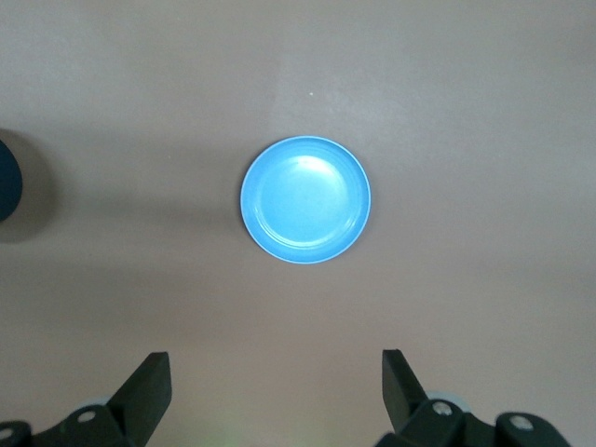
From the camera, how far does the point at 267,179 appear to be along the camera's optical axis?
1.796ft

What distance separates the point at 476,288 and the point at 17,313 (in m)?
0.776

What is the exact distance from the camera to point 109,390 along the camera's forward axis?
640 mm

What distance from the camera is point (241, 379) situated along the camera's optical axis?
647 millimetres

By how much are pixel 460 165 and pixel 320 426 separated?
0.536 metres

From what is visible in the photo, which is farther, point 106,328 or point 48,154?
point 106,328

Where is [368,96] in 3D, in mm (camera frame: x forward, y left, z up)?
(529, -100, 189)

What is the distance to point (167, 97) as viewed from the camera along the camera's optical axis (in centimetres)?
51.6

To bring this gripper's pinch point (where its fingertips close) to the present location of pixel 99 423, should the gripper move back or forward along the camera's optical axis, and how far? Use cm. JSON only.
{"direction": "back", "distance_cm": 6.5}

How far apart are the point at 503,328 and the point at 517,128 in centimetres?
35.0

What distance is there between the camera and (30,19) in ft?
1.581

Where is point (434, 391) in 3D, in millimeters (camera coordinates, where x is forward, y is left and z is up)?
(672, -252, -313)

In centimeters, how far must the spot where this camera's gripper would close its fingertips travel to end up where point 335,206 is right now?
41.5

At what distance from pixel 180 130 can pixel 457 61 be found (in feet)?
1.374

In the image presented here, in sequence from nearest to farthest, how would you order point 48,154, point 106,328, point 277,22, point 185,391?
point 277,22
point 48,154
point 106,328
point 185,391

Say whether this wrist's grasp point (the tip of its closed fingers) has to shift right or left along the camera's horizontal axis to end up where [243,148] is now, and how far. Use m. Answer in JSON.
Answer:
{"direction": "left", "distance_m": 0.074}

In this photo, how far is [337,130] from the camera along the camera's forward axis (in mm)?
540

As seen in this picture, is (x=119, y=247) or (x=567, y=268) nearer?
(x=119, y=247)

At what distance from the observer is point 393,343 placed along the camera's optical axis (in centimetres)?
64.1

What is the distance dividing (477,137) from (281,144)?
0.989 feet

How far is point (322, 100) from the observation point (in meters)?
0.528

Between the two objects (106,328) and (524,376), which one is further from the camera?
(524,376)

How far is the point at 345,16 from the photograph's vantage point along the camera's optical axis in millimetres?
499

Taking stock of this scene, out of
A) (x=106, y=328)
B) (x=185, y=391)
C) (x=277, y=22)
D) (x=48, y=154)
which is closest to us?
(x=277, y=22)

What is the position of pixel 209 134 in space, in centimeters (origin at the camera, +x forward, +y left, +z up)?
(53.3, 13.4, 13.4)

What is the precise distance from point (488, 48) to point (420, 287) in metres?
0.381

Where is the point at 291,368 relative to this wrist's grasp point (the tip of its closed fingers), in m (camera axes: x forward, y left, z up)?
(0.481, 0.006, -0.197)
